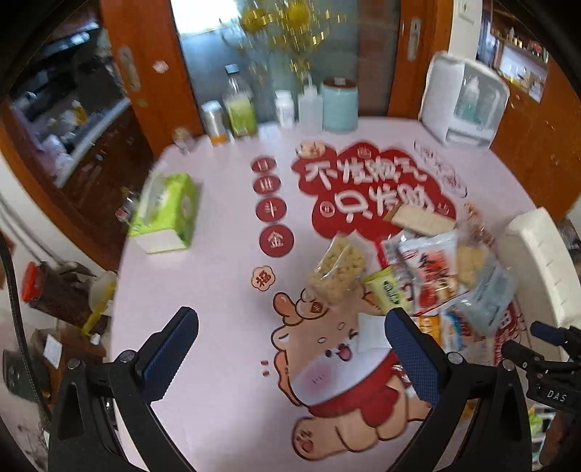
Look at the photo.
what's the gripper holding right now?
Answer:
nothing, it's empty
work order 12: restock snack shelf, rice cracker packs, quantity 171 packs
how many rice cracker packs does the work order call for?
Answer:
it calls for 171 packs.
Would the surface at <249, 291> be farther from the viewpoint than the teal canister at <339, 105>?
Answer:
No
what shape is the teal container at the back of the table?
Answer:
a cylinder
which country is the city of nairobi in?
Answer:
kenya
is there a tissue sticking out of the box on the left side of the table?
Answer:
yes, there is
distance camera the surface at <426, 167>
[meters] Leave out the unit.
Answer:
0.448
